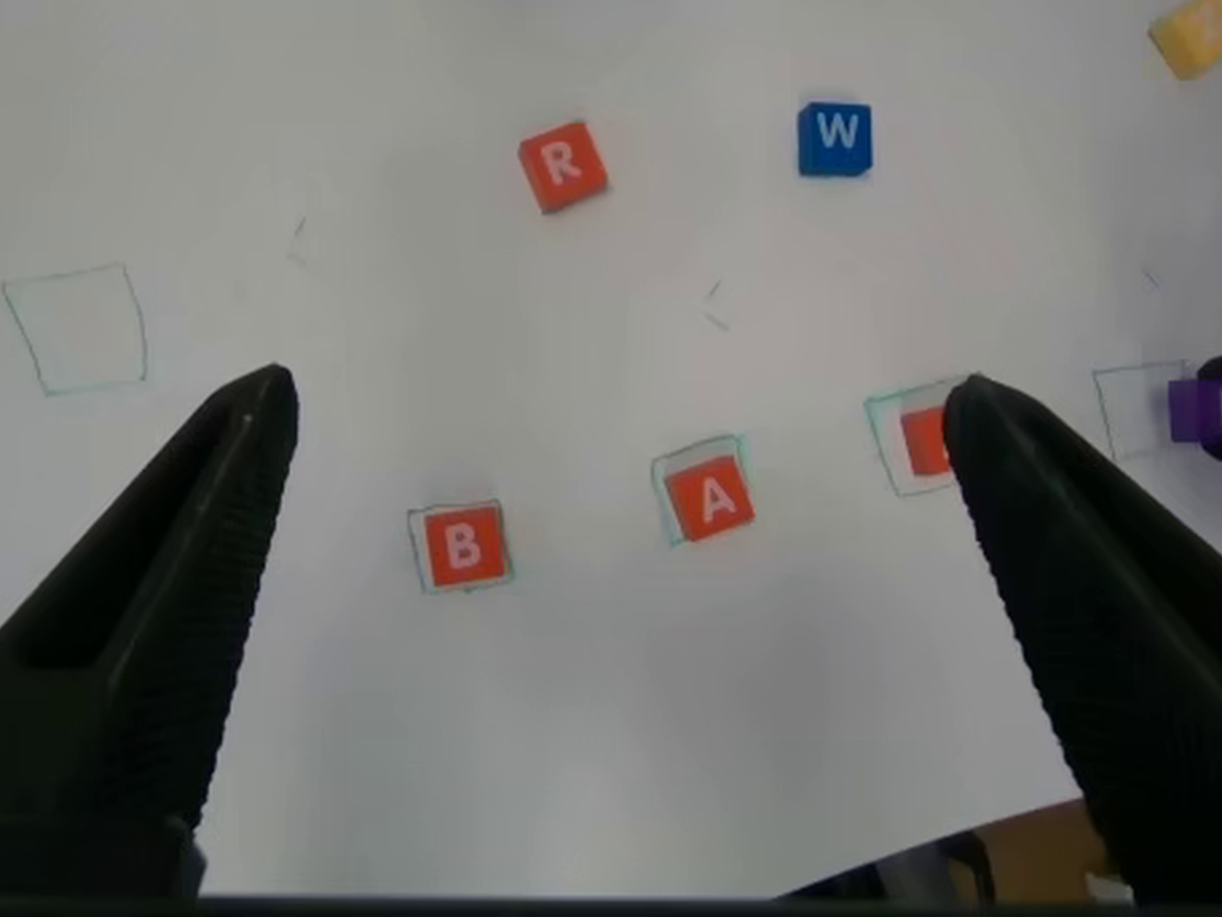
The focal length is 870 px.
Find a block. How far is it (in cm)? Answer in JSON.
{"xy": [558, 154], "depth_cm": 37.3}
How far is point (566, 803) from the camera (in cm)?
37.5
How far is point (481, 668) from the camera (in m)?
0.373
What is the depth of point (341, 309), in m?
0.372
